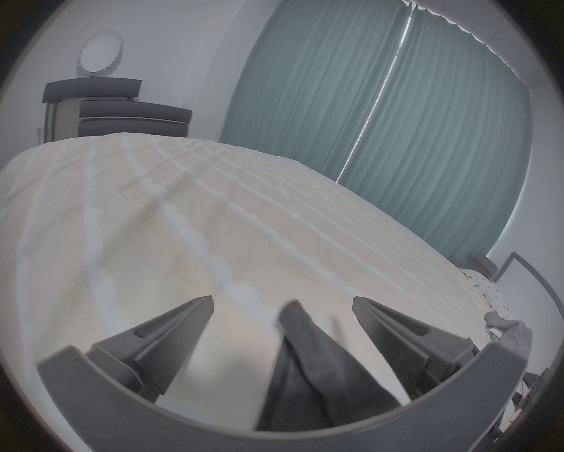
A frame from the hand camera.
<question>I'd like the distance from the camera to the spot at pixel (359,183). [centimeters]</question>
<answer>about 122.6 centimeters</answer>
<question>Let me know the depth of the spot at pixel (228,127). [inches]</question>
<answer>about 68.9 inches</answer>
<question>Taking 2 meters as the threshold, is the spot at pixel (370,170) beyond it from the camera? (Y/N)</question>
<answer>N</answer>
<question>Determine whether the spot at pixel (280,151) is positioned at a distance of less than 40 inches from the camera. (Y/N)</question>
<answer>N</answer>
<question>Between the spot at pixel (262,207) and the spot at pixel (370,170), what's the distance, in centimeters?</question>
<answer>about 130.5 centimeters</answer>
